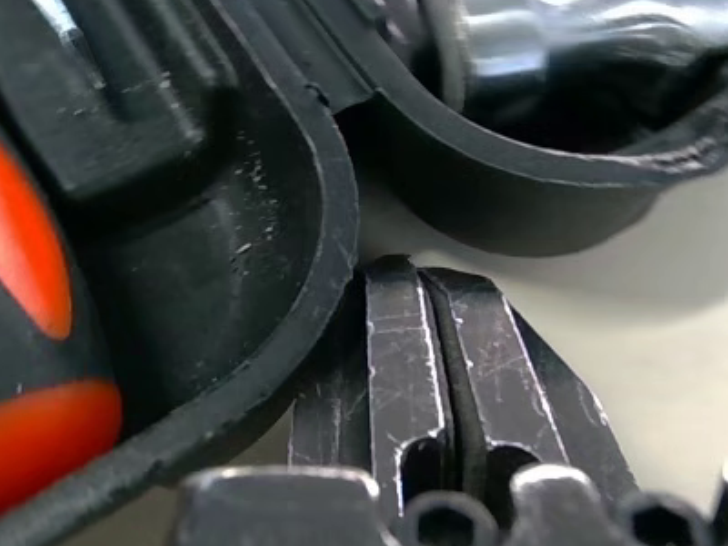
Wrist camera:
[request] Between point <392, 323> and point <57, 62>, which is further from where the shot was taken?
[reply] Point <57, 62> is deeper.
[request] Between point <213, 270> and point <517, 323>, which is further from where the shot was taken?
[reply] Point <213, 270> is deeper.
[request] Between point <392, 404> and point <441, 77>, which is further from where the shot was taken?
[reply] Point <441, 77> is deeper.
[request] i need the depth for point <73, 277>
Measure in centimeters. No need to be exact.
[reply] About 10 cm.
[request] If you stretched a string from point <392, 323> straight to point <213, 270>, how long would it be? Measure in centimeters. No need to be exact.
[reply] That's roughly 4 cm.
